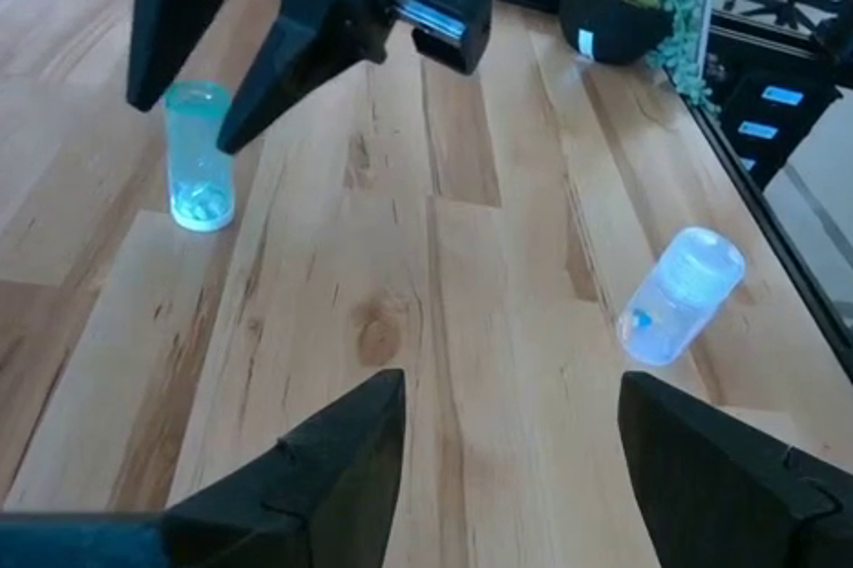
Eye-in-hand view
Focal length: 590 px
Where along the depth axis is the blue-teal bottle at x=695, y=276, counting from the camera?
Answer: 24.2cm
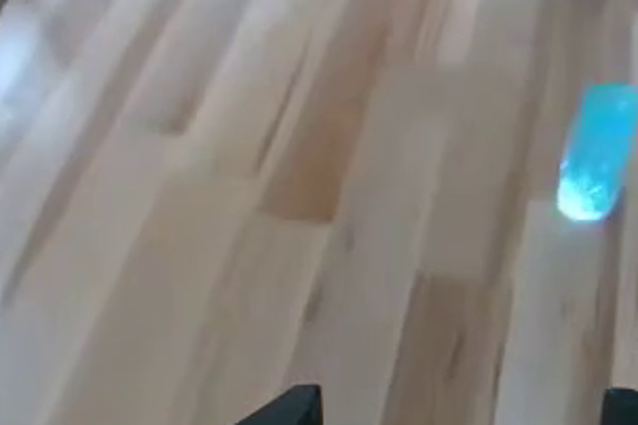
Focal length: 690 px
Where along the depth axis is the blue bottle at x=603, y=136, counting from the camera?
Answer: 27.0cm
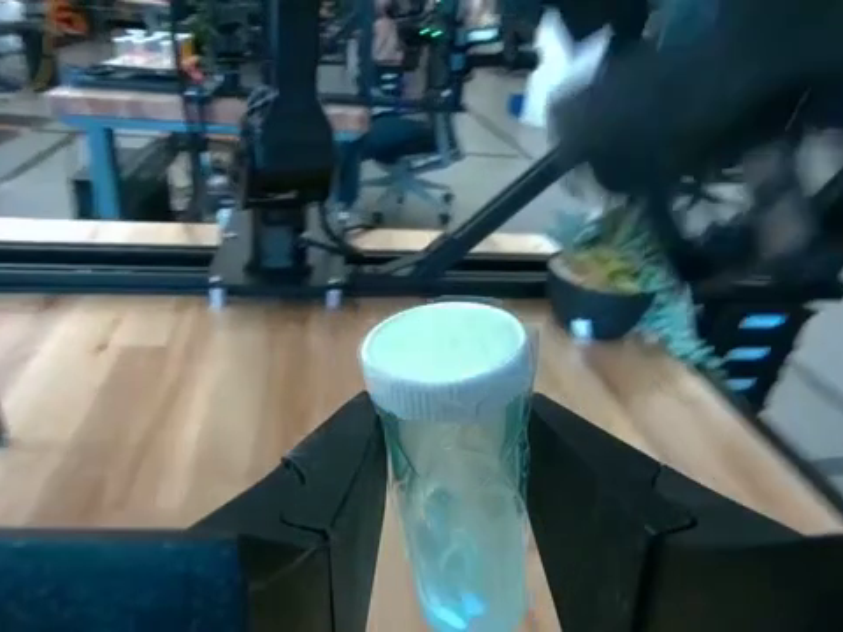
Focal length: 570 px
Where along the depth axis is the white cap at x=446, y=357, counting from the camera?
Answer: 9.3cm
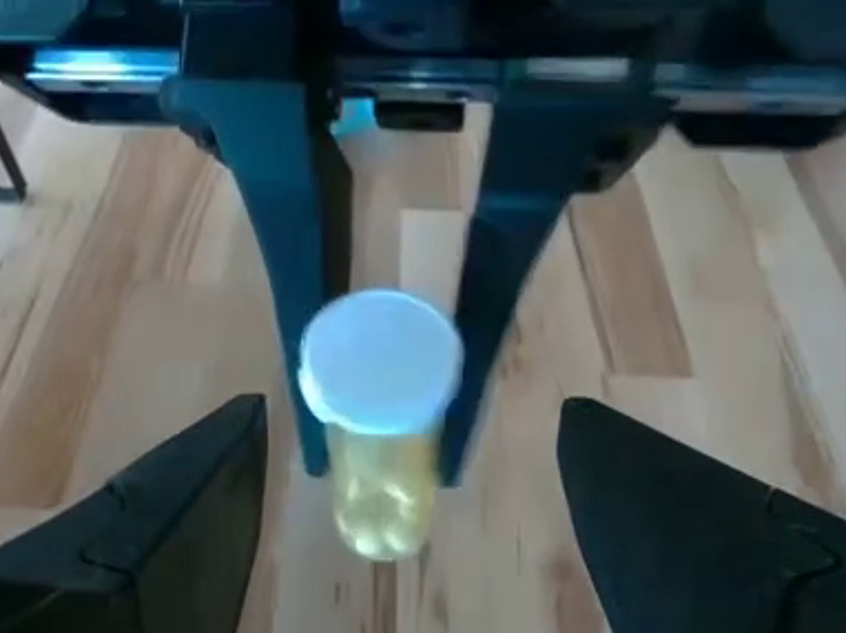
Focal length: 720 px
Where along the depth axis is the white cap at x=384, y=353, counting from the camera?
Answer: 11.4cm
